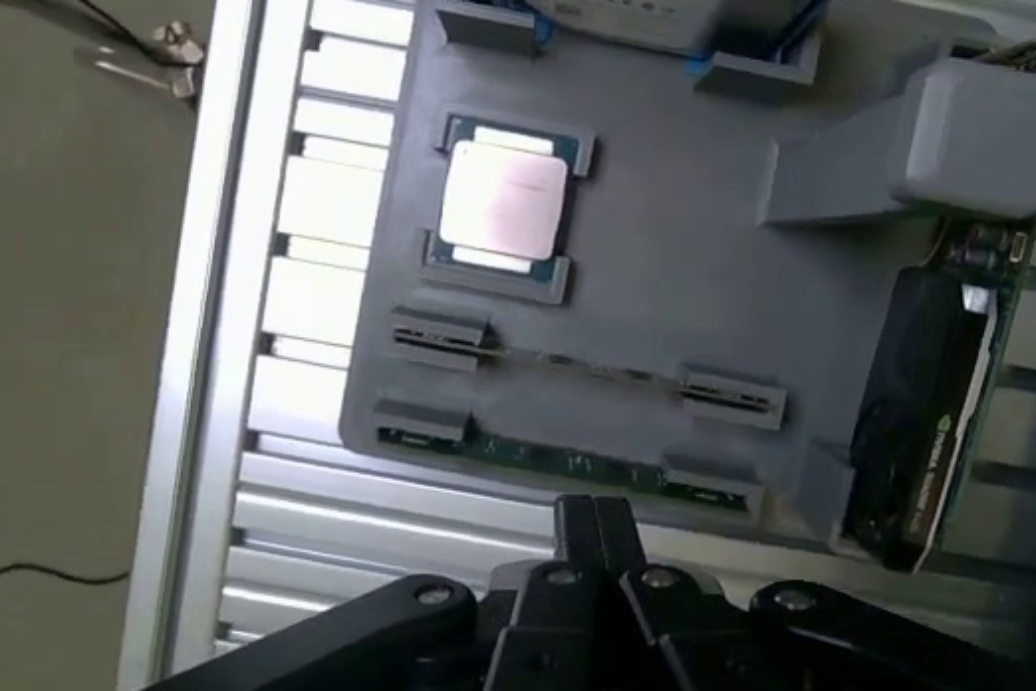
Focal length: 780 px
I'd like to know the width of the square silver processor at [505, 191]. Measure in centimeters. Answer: Best guess: 4.3 centimeters.
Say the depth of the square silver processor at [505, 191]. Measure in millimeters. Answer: 282 millimeters, roughly.
